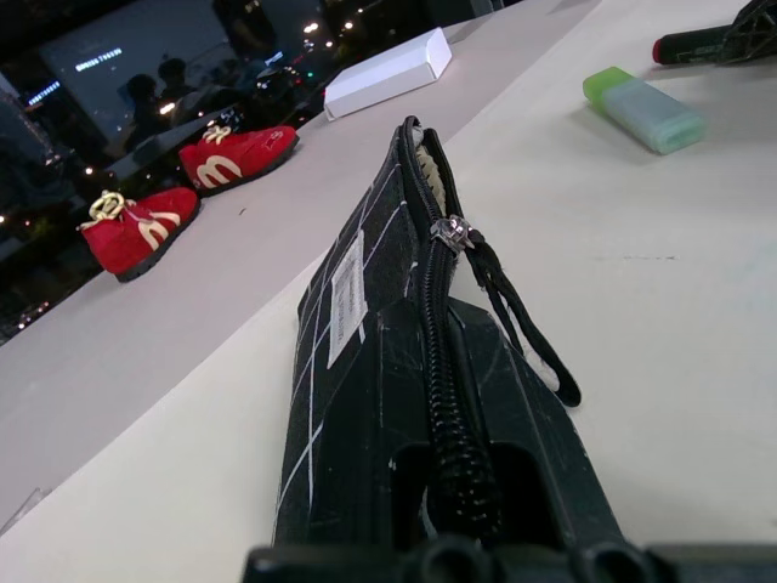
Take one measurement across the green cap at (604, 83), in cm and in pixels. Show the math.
True span: about 2.9 cm
Opposite edges: (590, 100), (618, 68)
Span in the image = sqrt((618 - 590)^2 + (100 - 68)^2) = 43 px
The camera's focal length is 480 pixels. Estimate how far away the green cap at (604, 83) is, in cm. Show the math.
Distance = focal length * true span / span in the image = 480 * 2.9 / 43 = 32.4 cm
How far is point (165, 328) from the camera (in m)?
0.375
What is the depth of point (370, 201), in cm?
18.4
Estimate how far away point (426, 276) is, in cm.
9.6
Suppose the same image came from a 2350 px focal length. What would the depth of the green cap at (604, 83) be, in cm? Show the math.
Distance = focal length * true span / span in the image = 2350 * 2.9 / 43 = 158.5 cm
